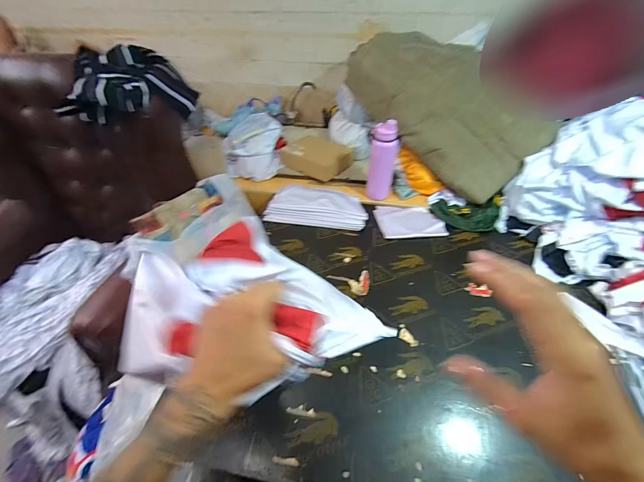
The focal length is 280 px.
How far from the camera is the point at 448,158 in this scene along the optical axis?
41.46 inches

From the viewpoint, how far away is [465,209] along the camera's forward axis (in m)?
1.07

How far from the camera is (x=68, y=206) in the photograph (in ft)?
4.38

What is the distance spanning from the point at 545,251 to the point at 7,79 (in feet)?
6.10

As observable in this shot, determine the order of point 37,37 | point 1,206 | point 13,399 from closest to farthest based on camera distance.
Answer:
point 13,399 < point 1,206 < point 37,37

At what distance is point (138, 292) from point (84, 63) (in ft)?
2.40

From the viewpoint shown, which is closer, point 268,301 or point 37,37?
point 268,301

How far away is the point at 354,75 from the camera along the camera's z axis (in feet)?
3.75

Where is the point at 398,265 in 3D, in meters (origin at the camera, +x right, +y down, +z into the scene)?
(0.244, 0.079, 0.908)

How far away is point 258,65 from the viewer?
156.2 centimetres

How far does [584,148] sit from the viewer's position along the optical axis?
857 millimetres

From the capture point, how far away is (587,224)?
0.86 m

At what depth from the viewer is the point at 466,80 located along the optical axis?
1.02 meters

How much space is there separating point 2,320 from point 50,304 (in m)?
0.17

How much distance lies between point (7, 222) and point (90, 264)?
1.650 feet

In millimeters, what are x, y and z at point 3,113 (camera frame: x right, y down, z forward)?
(-1153, -463, 1029)

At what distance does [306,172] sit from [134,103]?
25.33 inches

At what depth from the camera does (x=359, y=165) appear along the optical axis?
124.0 cm

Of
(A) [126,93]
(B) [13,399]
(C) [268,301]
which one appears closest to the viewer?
(C) [268,301]

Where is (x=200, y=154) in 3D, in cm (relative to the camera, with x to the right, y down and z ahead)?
(-50.0, -35.6, 116.8)

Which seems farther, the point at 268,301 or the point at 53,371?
the point at 53,371

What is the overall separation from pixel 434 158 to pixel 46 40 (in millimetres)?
2093
